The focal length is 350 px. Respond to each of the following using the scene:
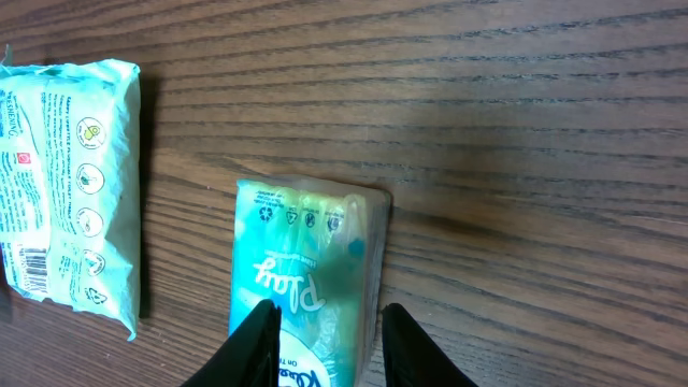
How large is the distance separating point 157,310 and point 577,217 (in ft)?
0.616

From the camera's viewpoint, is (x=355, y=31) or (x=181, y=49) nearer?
(x=355, y=31)

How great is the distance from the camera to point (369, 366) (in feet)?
0.465

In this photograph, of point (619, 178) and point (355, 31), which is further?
point (355, 31)

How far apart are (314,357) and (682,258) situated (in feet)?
0.383

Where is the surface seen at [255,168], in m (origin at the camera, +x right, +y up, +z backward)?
(-0.036, 0.010, -0.148)

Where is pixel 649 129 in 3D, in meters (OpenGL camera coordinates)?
(0.093, 0.019, -0.104)

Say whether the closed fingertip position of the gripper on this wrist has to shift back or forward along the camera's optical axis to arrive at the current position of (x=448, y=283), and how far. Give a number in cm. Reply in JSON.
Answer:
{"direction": "forward", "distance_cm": 3.3}

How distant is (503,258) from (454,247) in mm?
17

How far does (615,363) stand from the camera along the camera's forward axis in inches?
4.46

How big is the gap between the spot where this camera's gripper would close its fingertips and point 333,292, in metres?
0.014

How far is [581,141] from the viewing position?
109mm

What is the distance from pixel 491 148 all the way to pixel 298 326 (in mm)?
87

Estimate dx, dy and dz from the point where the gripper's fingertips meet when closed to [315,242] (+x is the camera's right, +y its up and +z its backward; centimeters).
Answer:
(-0.8, 1.9, -1.3)

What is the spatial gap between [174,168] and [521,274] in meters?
0.151

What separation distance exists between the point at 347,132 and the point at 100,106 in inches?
4.00

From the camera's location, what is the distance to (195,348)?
0.170m

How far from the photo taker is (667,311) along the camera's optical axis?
0.107m

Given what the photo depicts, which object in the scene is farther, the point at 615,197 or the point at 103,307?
the point at 103,307

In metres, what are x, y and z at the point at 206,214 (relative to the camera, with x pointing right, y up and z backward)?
(-0.061, -0.010, -0.158)

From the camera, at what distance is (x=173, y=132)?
15.9 centimetres

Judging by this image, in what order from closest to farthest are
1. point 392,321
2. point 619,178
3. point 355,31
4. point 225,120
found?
point 392,321 < point 619,178 < point 355,31 < point 225,120

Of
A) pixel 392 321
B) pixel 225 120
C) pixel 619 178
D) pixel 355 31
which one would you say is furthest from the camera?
pixel 225 120

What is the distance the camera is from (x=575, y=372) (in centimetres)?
11.7

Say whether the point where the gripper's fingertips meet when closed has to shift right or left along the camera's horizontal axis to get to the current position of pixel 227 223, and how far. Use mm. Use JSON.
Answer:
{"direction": "left", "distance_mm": 51}

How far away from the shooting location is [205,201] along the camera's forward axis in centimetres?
15.8

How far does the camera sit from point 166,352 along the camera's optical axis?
0.578 ft
